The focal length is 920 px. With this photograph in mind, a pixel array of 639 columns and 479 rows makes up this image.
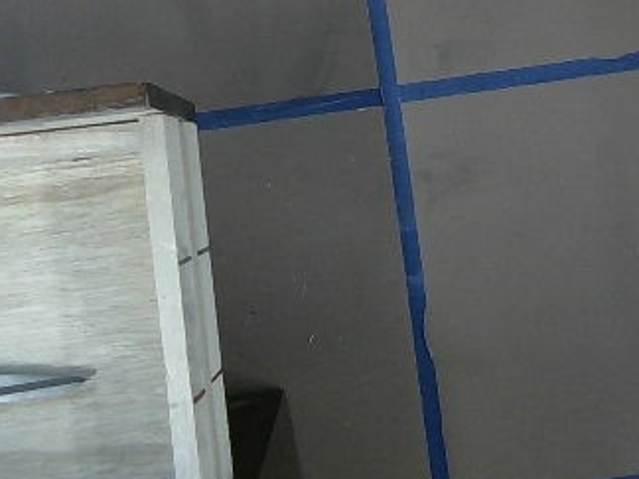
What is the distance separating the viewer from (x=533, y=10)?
19.11 inches

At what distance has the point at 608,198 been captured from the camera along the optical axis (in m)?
0.499

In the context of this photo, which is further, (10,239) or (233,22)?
(233,22)

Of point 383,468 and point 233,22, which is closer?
point 233,22

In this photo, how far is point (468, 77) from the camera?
1.617 feet

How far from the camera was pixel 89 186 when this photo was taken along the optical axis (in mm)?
399

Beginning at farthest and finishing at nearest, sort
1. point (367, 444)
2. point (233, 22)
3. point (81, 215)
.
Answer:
point (367, 444)
point (233, 22)
point (81, 215)

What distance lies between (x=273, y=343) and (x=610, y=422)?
196mm

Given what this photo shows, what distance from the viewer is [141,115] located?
1.175ft

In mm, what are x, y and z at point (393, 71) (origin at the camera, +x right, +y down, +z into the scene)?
(40, -92, 495)

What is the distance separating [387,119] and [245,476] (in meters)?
0.200

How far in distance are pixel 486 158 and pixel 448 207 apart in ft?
0.113

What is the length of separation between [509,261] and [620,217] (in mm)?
66

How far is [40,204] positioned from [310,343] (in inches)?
7.08

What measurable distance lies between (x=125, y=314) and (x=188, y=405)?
0.218 feet

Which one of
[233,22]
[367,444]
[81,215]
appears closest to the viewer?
[81,215]

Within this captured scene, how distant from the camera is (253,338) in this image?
52.2cm

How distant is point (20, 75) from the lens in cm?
50.6

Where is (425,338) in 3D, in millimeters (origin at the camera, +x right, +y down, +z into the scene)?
(59, 55, 517)

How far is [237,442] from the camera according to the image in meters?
0.464

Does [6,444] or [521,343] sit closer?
[6,444]

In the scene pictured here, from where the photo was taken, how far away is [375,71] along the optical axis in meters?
0.495

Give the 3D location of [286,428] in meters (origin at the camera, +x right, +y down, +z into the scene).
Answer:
(-0.017, 0.106, 0.529)
